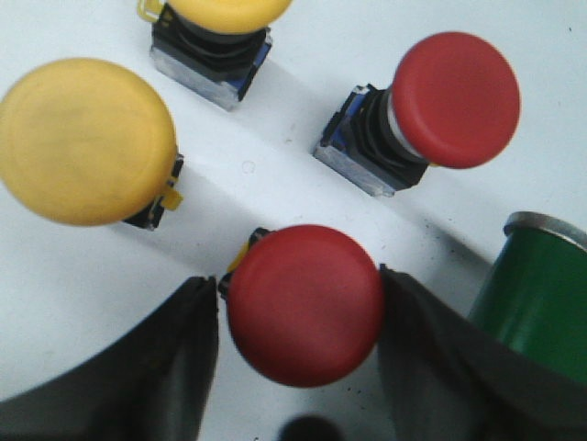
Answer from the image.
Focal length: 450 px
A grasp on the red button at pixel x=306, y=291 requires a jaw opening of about 4 cm.
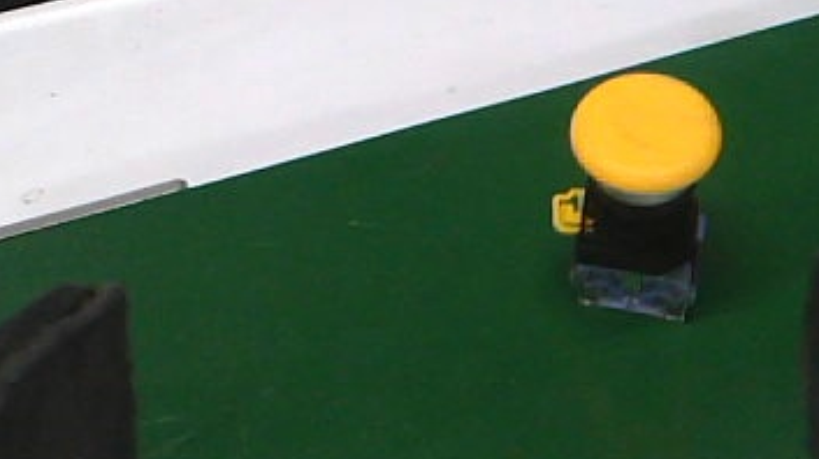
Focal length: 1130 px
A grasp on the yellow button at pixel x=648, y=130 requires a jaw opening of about 4 cm.
